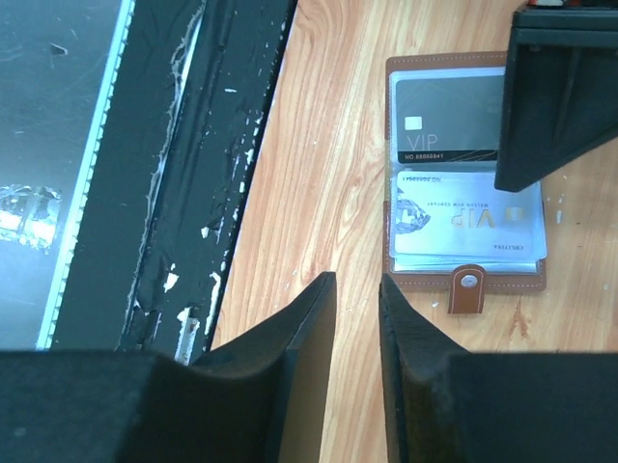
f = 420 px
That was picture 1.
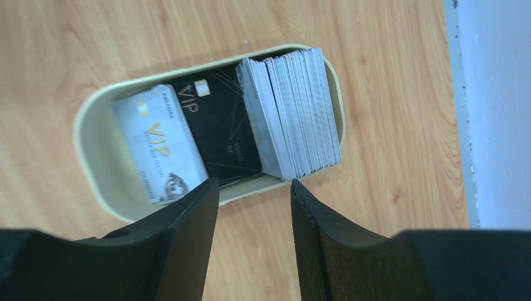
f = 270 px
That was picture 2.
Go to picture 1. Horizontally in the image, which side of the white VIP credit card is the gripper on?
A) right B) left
B) left
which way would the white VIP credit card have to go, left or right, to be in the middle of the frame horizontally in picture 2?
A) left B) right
B) right
